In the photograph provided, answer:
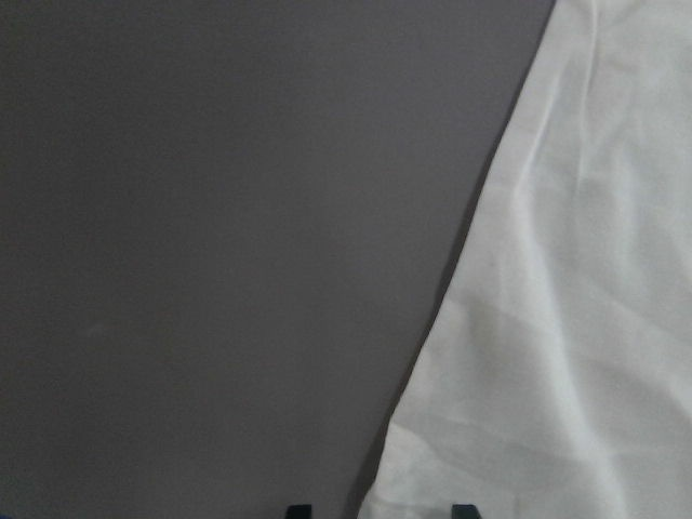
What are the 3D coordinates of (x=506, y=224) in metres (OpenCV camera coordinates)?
(0.047, -0.011, 0.148)

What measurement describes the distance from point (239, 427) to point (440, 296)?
2.99 inches

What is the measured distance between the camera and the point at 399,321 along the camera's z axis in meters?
0.154

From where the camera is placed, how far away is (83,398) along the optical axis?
0.537ft

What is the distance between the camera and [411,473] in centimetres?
15.6

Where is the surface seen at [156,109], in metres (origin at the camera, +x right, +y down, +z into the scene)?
(-0.059, -0.047, 0.155)

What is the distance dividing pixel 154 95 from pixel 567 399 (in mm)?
156

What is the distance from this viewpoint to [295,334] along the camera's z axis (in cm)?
15.7

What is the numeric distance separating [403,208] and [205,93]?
0.229 ft

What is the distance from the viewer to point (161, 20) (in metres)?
0.153

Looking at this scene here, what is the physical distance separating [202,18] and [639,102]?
0.131 meters

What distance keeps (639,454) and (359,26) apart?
15.3cm

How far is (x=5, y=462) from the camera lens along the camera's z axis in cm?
16.7

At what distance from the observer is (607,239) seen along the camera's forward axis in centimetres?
14.7

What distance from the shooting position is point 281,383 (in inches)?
6.23

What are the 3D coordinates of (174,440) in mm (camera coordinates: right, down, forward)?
(-55, 57, 162)

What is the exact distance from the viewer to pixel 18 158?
6.28 inches

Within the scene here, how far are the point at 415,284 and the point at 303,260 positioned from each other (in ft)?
0.116
